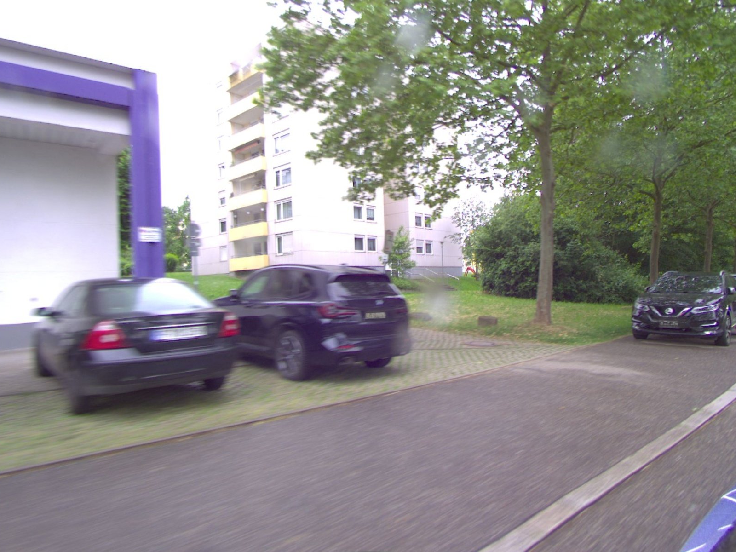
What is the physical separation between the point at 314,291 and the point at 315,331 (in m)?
0.60

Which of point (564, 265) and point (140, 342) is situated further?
point (564, 265)

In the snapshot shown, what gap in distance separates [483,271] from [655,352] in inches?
744

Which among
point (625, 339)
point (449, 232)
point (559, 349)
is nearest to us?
point (559, 349)

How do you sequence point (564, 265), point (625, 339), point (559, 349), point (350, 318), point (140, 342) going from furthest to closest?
1. point (564, 265)
2. point (625, 339)
3. point (559, 349)
4. point (350, 318)
5. point (140, 342)

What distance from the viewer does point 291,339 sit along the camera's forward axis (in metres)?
6.63

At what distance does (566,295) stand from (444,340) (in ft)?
51.8

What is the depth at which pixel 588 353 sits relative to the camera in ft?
27.7

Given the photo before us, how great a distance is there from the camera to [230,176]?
4046 centimetres

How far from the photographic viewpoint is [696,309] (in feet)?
31.5

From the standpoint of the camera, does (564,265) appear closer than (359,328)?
No

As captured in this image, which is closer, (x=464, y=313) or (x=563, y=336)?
(x=563, y=336)

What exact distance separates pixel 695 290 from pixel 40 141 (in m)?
15.4

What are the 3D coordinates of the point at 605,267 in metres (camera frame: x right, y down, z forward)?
(13.80, -0.51, 26.42)

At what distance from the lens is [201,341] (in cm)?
505

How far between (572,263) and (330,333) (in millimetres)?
20015

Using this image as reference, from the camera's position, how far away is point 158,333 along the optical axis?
477cm

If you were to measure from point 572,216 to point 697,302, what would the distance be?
14660 millimetres

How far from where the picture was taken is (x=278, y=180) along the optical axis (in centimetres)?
3712

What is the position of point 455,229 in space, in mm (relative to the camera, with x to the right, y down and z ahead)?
(9756, -4980, 50909)

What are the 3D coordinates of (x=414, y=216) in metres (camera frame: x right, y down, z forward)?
(4.58, -5.71, 45.31)

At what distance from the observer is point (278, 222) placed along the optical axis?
3657 centimetres

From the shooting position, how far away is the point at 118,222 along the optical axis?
11.5 meters
